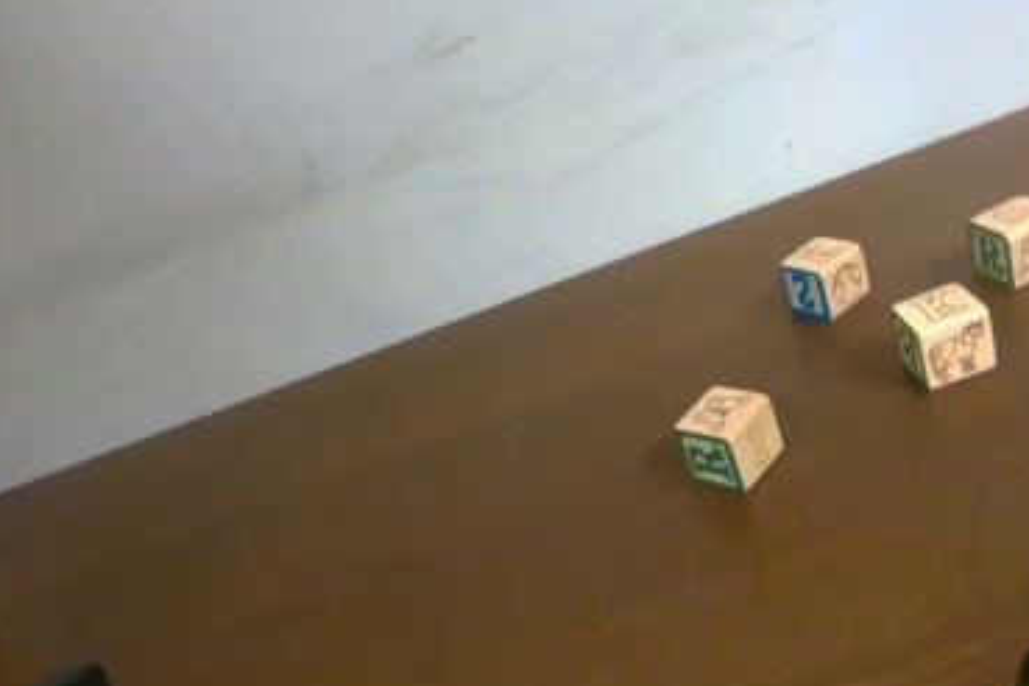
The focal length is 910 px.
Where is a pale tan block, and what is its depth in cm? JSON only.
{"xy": [726, 433], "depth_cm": 36.6}
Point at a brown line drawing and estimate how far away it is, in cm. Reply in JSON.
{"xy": [955, 352], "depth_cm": 38.1}
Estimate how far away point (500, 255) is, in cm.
61.7
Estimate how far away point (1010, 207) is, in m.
0.429
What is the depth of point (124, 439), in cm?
66.9
